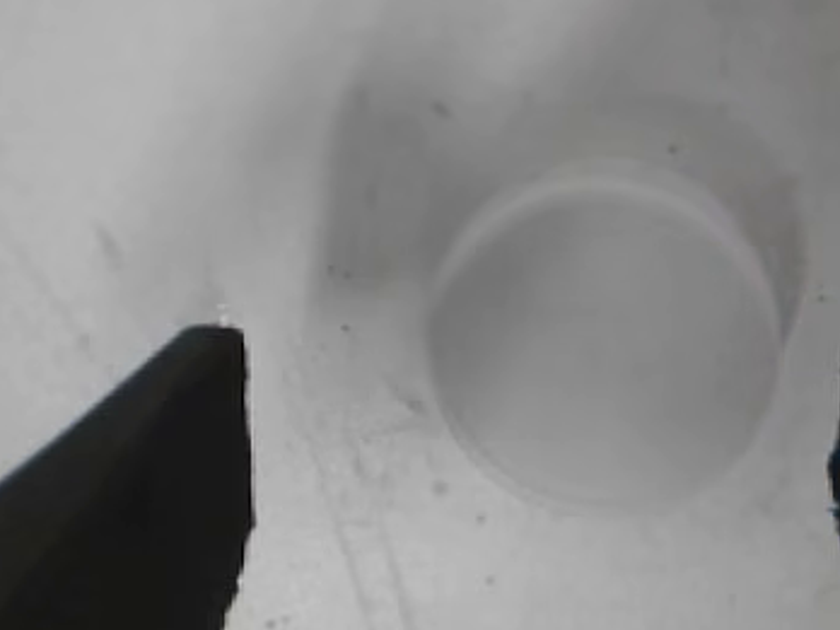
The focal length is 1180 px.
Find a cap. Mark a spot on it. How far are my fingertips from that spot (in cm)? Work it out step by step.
Where the fingertips would meet: at (547, 411), depth ≈ 12.1 cm
Cap: at (609, 339), depth ≈ 13.6 cm
Ahead = object depth - fingertip depth = 13.6 - 12.1 = 1.5 cm
Right of the fingertips ≈ 0.7 cm
Down from the fingertips ≈ -0.5 cm
Distance = √(ahead² + right² + down²) = √(1.5² + 0.7² + (-0.5)²) = 1.7 cm
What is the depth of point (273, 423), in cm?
14.3
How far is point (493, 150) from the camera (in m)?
0.133
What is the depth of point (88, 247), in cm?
14.1
